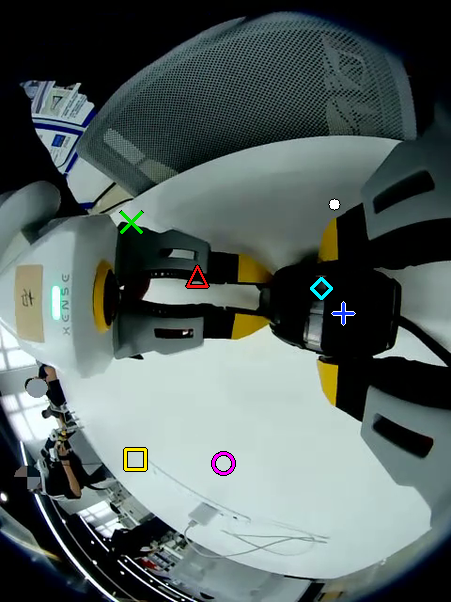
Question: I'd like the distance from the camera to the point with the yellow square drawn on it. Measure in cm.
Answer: approx. 40.3 centimetres

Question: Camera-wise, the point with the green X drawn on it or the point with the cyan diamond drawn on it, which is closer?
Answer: the point with the cyan diamond drawn on it

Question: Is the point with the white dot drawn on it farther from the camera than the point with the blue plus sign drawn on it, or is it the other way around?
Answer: the point with the white dot drawn on it

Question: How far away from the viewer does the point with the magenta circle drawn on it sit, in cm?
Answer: approx. 22.8 centimetres

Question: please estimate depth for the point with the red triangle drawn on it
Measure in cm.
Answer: approx. 14.0 centimetres

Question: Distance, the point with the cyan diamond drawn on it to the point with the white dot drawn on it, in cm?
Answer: approx. 12.2 centimetres

